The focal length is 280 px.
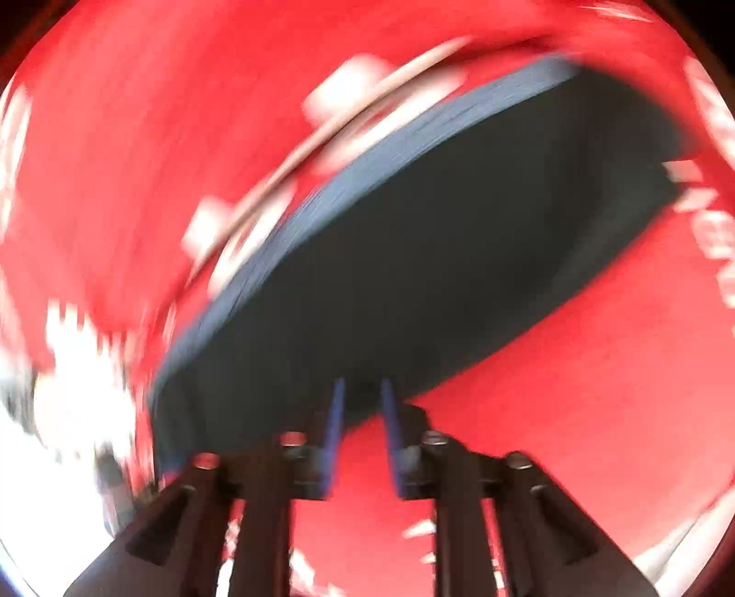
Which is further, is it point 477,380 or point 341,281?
point 341,281

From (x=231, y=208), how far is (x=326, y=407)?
0.762ft

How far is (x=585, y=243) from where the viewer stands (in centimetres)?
11.7

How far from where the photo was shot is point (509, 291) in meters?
0.14

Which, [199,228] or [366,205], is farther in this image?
[199,228]

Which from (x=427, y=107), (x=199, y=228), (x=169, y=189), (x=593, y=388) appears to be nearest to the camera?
(x=593, y=388)

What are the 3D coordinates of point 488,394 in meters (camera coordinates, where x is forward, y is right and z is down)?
(0.140, 0.069, 0.044)

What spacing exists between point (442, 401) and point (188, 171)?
0.28 meters

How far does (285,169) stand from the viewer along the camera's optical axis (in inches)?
9.03

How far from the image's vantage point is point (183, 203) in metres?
0.23

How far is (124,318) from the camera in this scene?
376mm

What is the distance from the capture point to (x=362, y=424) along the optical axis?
17.5cm

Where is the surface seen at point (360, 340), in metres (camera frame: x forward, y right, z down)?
(0.182, 0.000, 0.017)

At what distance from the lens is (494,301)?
14.2 centimetres

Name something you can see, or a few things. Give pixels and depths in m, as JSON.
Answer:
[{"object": "pants", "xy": [437, 257], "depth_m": 0.160}]

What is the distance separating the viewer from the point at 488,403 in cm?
13.9

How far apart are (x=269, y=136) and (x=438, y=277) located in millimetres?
183

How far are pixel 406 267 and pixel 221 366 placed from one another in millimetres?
211
